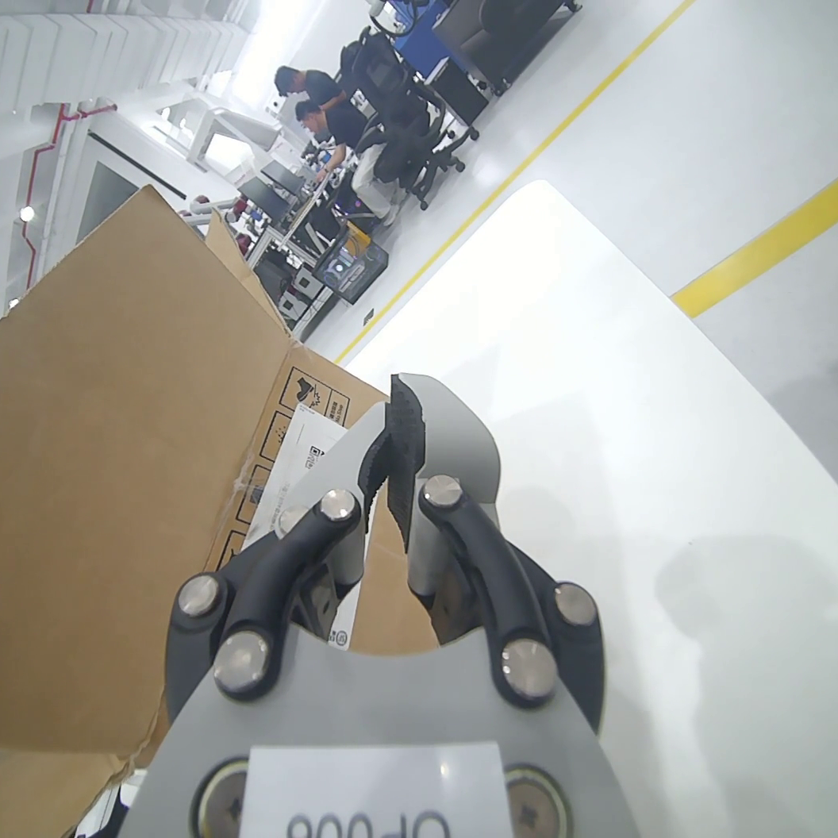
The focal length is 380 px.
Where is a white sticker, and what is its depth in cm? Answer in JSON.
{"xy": [435, 789], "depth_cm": 5.1}
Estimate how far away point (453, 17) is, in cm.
240.4
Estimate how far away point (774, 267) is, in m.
0.740
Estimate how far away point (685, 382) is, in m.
0.211
